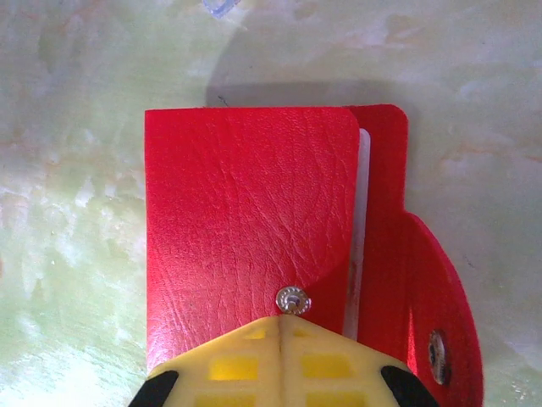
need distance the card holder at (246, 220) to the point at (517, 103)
Best guess: 0.079 metres.
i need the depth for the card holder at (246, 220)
It's 0.097 metres away.
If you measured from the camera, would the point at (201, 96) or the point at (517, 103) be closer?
It's the point at (517, 103).
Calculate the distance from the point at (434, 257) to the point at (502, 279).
Around 0.027 metres.
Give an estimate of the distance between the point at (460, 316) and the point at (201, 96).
About 0.101 metres, straight-line.
